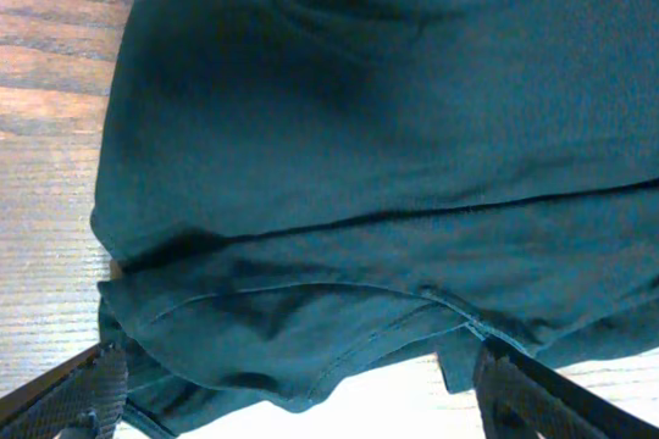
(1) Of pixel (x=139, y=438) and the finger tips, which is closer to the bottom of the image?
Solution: pixel (x=139, y=438)
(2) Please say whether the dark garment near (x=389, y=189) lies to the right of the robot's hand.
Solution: yes
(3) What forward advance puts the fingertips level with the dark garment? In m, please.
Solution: 0.11 m
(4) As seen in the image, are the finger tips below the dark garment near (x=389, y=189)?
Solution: yes
